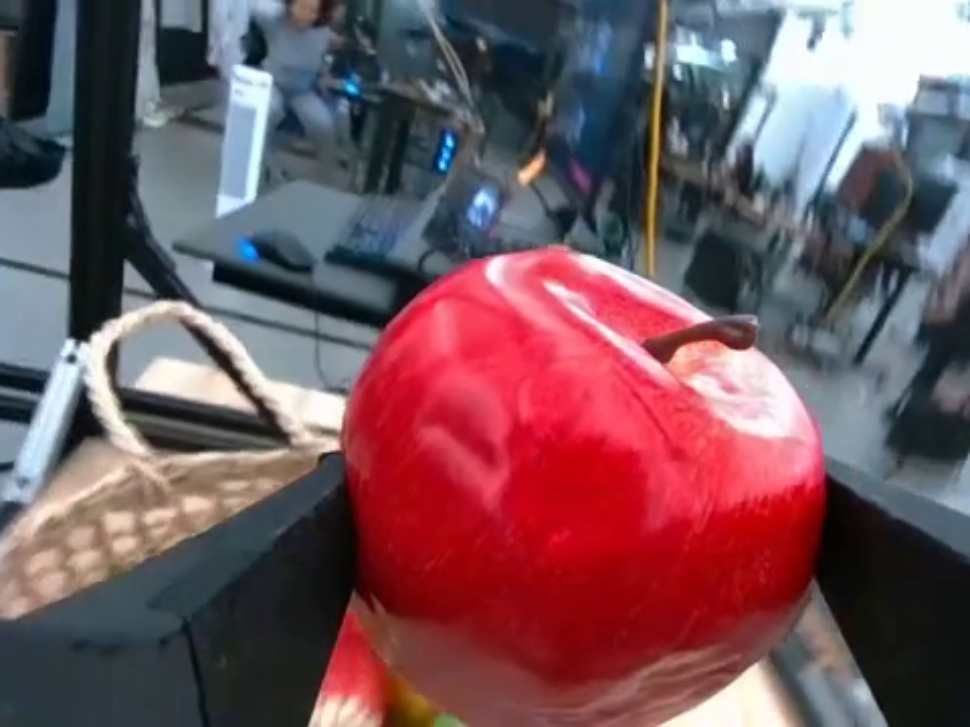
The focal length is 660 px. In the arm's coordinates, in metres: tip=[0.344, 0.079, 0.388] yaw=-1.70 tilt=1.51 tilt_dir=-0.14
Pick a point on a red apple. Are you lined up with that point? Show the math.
Red apple: at (587, 475)
Where the gripper would land if lowered straight down: (590, 480)
Error right in the picture ≈ -0.008 m
Error up in the picture ≈ -0.026 m
Picture right, in the arm's axes = (cos(yaw), sin(yaw)) = (cos(-1.70), sin(-1.70)) = (-0.129, -0.992)
Picture up, in the arm's axes = (-sin(yaw), cos(yaw)) = (0.992, -0.129)
Move = error right × picture right + error up × picture up = -0.008 × (-0.129, -0.992) + (-0.026) × (0.992, -0.129) = (-0.025, 0.011) m
Target = tip + move = (0.344, 0.079) + (-0.025, 0.011) = (0.319, 0.090) m
Distance to move = √((-0.025)² + 0.011²) = 0.027 m
Lined up (within 0.02 m)? 0.027 ≥ 0.02, so no
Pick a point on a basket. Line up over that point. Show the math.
Basket: at (83, 536)
Where the gripper would land if lowered straight down: (590, 480)
Error right in the picture ≈ -0.191 m
Error up in the picture ≈ 0.183 m, ignoring height (the point only appears below the landing spot because of the viewpoint)
Picture right, in the arm's axes = (cos(yaw), sin(yaw)) = (cos(-1.70), sin(-1.70)) = (-0.129, -0.992)
Picture up, in the arm's axes = (-sin(yaw), cos(yaw)) = (0.992, -0.129)
Move = error right × picture right + error up × picture up = -0.191 × (-0.129, -0.992) + 0.183 × (0.992, -0.129) = (0.206, 0.166) m
Target = tip + move = (0.344, 0.079) + (0.206, 0.166) = (0.550, 0.245) m
Distance to move = √(0.206² + 0.166²) = 0.265 m
Lined up already (within 0.02 m)? 0.265 ≥ 0.02, so no
